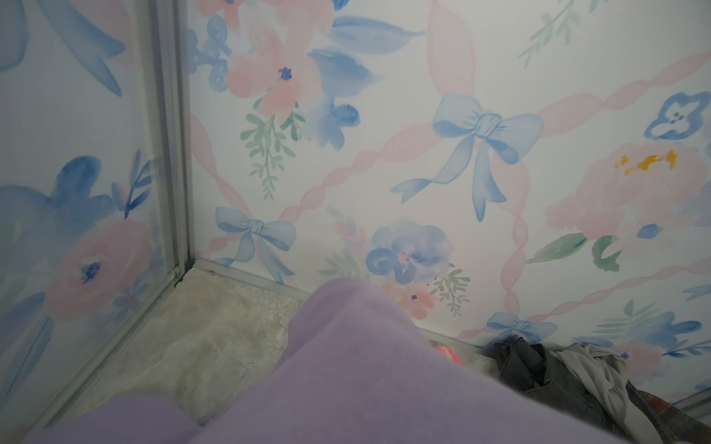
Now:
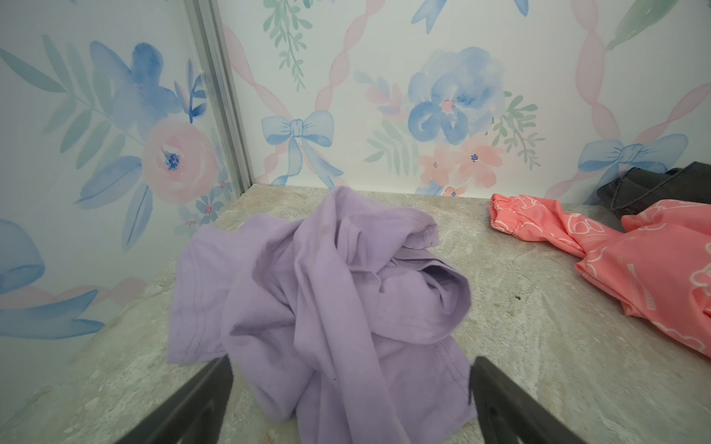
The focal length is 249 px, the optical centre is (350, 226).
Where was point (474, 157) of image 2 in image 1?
[414, 297]
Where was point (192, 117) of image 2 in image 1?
[129, 211]
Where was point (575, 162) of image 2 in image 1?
[485, 320]
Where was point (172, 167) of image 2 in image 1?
[89, 278]
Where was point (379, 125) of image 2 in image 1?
[339, 251]
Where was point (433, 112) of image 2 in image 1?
[389, 258]
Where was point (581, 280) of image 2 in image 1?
out of view
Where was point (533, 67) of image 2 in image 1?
[475, 255]
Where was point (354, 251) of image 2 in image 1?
out of view
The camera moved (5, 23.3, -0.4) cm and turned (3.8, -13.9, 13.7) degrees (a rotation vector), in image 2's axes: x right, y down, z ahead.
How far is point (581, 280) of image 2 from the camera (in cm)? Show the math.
Match in image 1: out of view, so can't triangulate
Depth by eye ~ 28.4 cm
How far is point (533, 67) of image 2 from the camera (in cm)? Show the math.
Match in image 1: (475, 255)
Lens distortion: small, but non-square pixels can throw off triangulation
Depth by eye ~ 37.5 cm
